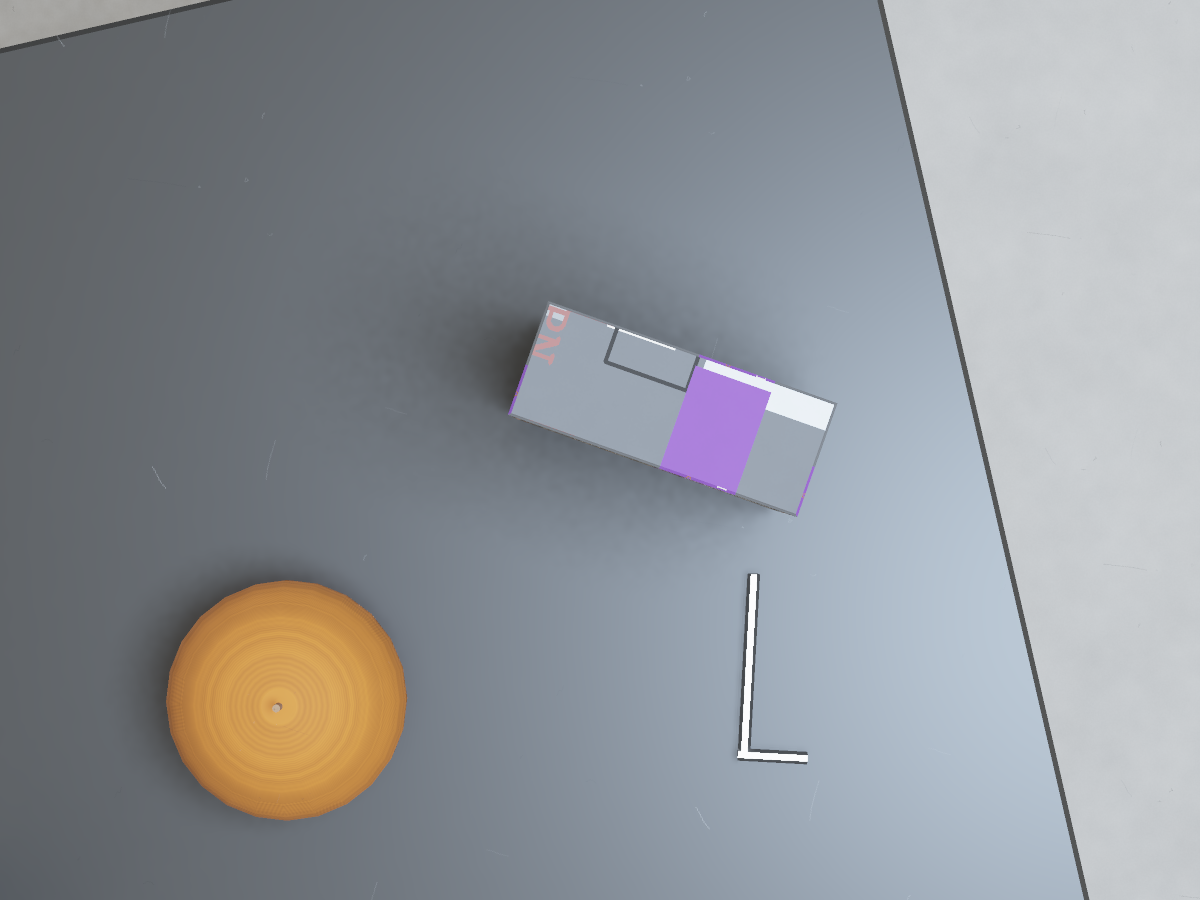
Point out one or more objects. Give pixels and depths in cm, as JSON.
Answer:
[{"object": "hex key", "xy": [749, 688], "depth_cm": 140.0}]

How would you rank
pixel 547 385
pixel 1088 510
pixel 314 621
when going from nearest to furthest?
1. pixel 547 385
2. pixel 314 621
3. pixel 1088 510

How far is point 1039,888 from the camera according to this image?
140.3 centimetres

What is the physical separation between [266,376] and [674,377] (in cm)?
21.4

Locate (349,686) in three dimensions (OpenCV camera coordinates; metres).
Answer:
(-0.081, 0.076, 1.336)

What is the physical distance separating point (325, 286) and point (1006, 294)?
2.531 ft

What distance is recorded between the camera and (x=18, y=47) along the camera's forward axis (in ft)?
4.61

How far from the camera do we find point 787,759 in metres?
1.40

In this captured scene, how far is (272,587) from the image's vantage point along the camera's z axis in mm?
1356

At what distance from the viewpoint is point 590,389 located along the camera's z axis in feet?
4.06

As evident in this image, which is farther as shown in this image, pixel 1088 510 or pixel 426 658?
pixel 1088 510

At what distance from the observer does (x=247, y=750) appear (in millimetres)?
1333

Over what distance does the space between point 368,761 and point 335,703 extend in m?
0.03

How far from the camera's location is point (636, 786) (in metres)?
1.40

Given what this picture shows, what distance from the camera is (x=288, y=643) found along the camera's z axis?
133.5 cm

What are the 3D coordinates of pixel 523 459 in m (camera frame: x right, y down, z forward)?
(-0.026, 0.003, 1.403)

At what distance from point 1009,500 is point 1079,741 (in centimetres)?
12.8

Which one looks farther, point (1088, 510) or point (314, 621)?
point (1088, 510)
